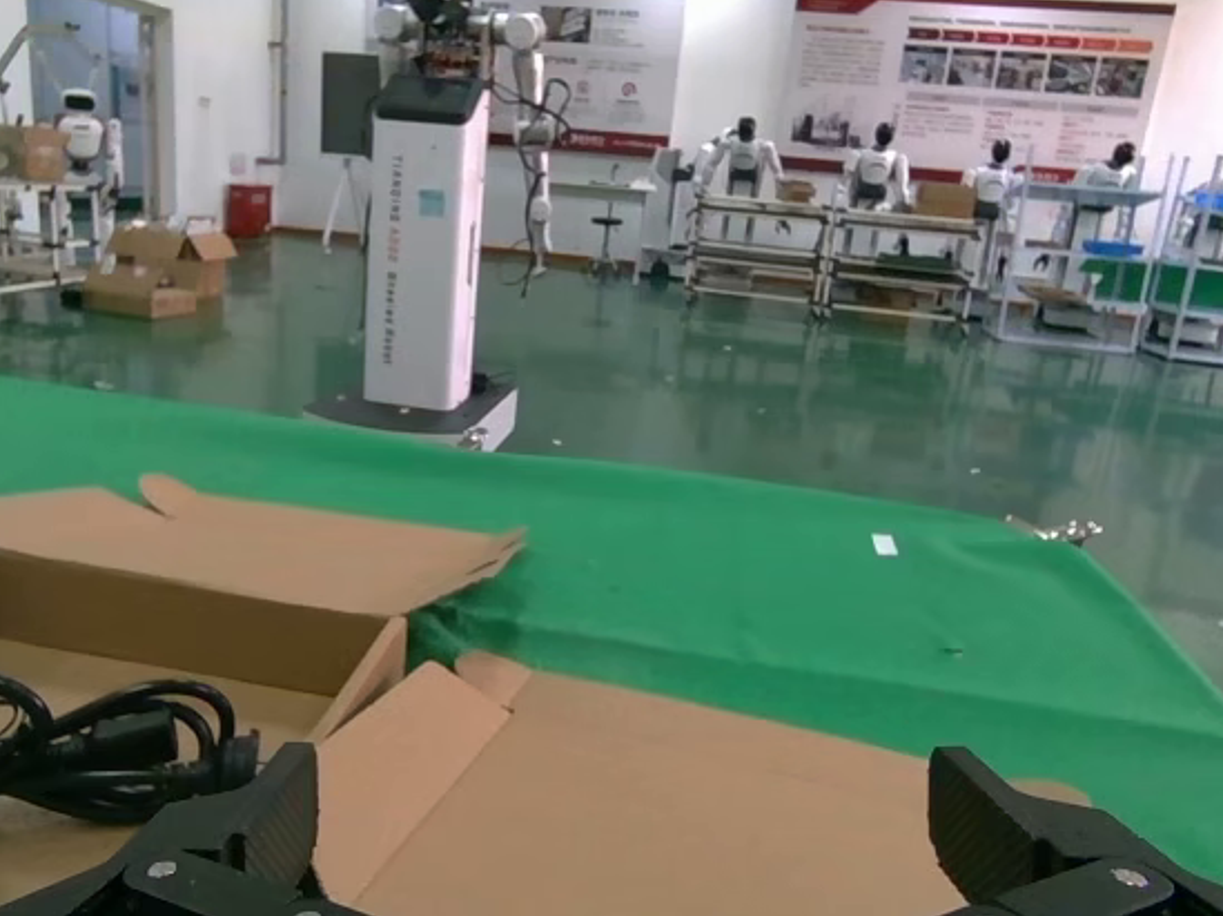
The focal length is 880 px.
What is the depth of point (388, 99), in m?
2.499
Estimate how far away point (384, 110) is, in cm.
247.5
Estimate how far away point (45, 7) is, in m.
5.381
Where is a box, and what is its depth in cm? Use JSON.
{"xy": [941, 199], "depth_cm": 577.7}
